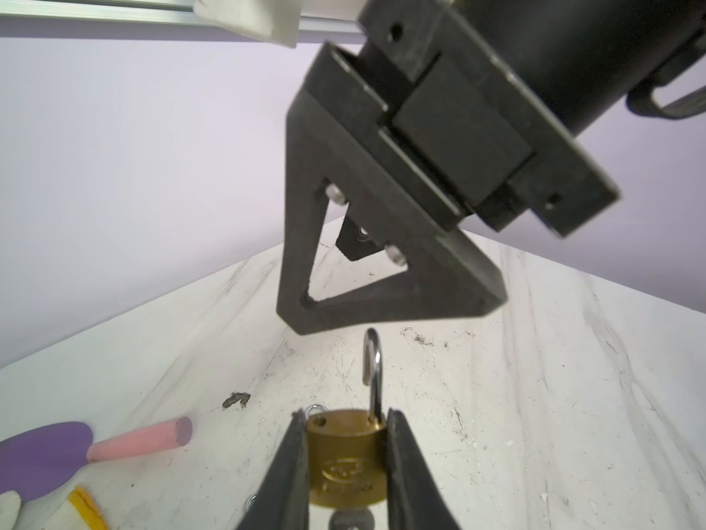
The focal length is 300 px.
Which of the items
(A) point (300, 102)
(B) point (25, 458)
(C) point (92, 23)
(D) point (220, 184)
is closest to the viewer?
(A) point (300, 102)

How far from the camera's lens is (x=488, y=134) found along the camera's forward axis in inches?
2.42

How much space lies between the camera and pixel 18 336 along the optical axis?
428mm

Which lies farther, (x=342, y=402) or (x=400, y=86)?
(x=342, y=402)

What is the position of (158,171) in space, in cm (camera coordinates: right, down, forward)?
(-31.3, -14.1, 47.4)

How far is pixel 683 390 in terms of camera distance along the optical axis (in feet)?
1.19

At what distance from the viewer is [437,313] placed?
0.267ft

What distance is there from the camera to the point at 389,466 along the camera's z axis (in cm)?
7.6

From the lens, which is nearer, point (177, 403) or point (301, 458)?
point (301, 458)

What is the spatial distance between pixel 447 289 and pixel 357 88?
0.157ft

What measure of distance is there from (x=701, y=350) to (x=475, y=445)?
36.4cm

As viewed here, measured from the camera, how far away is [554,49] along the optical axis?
6.8cm

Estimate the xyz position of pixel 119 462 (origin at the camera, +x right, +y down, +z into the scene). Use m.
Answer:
(-0.239, 0.189, 0.305)

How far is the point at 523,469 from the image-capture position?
0.30m

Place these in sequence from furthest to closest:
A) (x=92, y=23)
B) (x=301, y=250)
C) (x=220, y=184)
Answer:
(x=220, y=184)
(x=92, y=23)
(x=301, y=250)

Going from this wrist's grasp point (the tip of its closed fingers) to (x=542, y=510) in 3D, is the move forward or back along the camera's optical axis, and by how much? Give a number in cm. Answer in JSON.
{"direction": "forward", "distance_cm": 17.5}

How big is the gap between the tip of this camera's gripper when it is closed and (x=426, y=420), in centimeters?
28.0

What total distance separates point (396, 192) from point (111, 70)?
1.713 ft

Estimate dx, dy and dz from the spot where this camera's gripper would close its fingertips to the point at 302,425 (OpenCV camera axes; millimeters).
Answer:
(-12, -7, -9)

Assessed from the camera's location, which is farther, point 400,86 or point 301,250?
point 301,250

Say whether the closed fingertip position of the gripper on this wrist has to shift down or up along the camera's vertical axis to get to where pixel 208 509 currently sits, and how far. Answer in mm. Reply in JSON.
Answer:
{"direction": "down", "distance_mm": 158}

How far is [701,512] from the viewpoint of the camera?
0.877 ft

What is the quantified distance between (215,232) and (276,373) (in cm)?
31.2

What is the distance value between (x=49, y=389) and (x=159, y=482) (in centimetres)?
22.0

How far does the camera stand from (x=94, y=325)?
0.48 m

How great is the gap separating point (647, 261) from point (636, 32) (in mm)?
679

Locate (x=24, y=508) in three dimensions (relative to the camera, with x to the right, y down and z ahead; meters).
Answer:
(-0.300, 0.208, 0.270)
